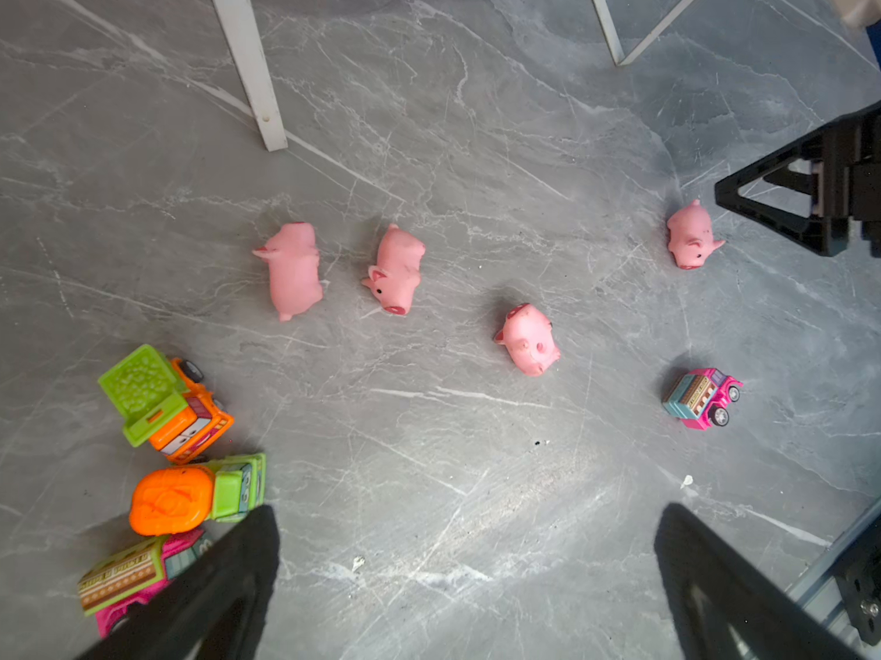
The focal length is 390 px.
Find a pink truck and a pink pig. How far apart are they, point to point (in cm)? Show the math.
Pink truck: pixel (125, 581), depth ≈ 17.1 cm
Pink pig: pixel (288, 251), depth ≈ 20.3 cm
Gap in the image plane ≈ 15.0 cm
Depth gap = 20.3 - 17.1 = 3.2 cm
Distance = √(gap in the image plane² + depth gap²) = √(15.0² + 3.2²) = 15.3 cm
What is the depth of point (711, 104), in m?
0.363
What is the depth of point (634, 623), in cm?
27.8
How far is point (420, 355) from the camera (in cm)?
25.0
